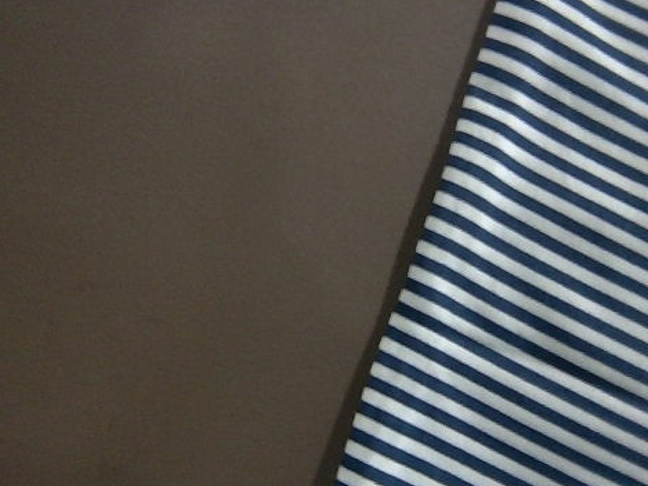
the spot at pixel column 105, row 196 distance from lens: 17 centimetres
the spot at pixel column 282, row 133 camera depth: 16 centimetres
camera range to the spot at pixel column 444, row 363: 16 centimetres
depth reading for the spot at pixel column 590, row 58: 16 centimetres
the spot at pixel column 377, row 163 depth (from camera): 16 centimetres
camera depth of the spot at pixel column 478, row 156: 16 centimetres
